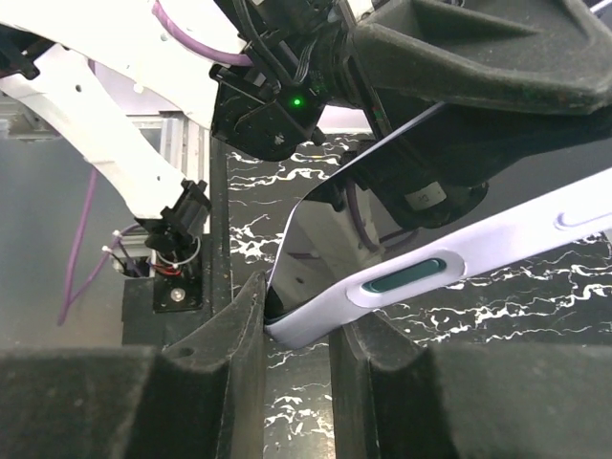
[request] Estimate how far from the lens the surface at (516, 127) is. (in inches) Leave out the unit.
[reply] 4
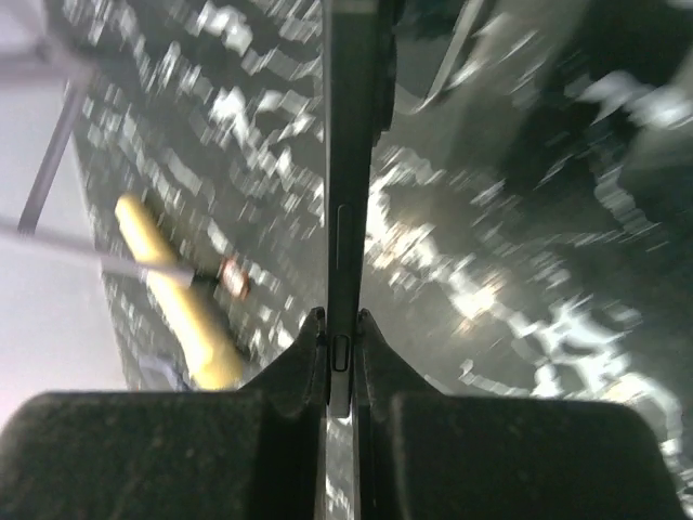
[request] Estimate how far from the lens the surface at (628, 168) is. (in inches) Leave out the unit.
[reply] 6
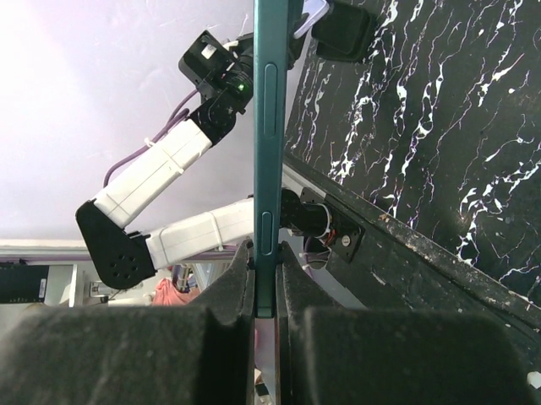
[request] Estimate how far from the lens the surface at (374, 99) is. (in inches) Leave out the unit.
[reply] 21
